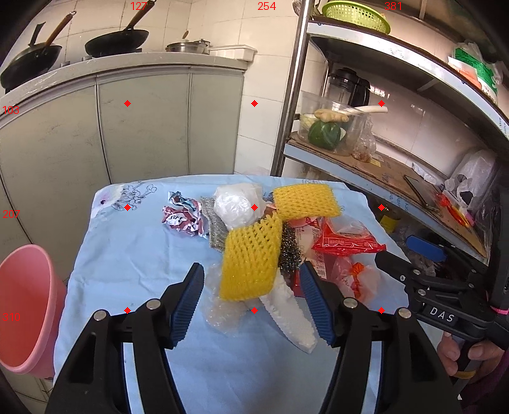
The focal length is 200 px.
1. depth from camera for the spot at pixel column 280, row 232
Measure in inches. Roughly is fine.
About 7 inches
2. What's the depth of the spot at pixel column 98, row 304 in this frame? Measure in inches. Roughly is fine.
About 6 inches
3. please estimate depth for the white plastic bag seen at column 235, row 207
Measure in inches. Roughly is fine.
About 8 inches
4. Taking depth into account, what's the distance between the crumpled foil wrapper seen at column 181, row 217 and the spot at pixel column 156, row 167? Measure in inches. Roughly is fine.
About 25 inches
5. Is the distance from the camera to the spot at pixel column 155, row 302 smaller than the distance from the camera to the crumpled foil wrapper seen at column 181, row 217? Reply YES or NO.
YES
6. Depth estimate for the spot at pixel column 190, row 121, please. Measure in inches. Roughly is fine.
About 30 inches
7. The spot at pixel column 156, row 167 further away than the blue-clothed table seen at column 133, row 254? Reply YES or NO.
YES
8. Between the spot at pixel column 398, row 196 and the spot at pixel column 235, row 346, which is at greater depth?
The spot at pixel column 398, row 196
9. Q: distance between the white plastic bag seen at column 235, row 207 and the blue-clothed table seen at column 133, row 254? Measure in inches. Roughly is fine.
About 6 inches
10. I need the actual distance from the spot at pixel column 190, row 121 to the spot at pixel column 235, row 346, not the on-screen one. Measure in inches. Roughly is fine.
About 34 inches
